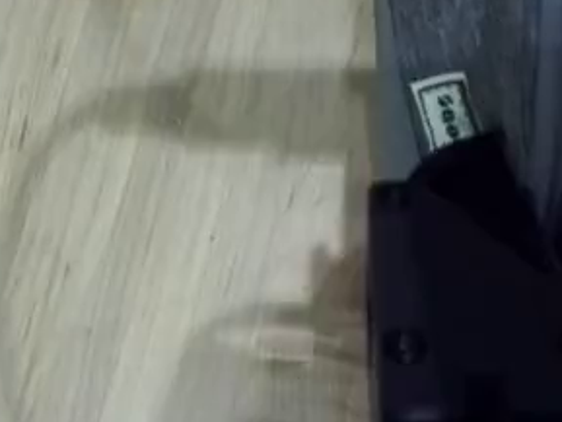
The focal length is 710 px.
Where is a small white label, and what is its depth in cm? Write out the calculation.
Pixel: (440, 94)
Opposite edges: (421, 116), (470, 102)
Size in the image = sqrt((470 - 421)^2 + (116 - 102)^2) = 51 px
Real size ≈ 1.6 cm
Depth = focal length * real size / size in the image = 710 * 1.6 / 51 = 22.3 cm
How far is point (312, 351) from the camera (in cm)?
25.2
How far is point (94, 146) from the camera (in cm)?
25.7
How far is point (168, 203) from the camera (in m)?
0.255
